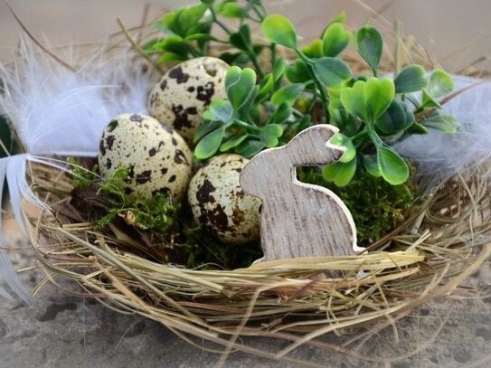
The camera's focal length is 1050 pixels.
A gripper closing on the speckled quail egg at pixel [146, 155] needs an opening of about 28 millimetres.
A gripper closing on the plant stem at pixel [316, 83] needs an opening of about 2 millimetres.
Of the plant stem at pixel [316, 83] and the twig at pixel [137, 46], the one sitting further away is the twig.
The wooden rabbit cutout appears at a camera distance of 277 millimetres.
